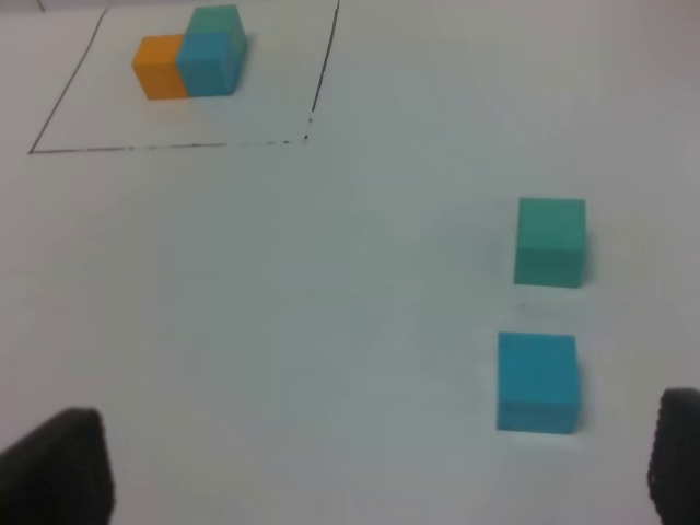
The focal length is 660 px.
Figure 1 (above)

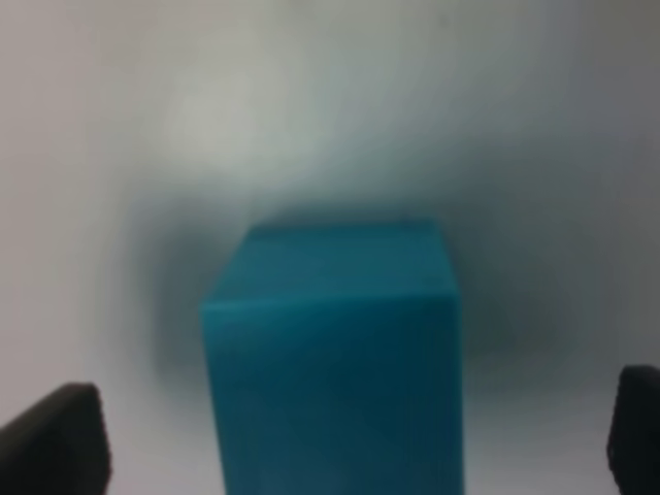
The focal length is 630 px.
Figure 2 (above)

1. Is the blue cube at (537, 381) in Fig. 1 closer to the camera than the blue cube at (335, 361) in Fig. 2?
Nope.
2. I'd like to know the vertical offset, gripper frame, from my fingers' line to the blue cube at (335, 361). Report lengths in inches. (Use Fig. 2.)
up: 0.7
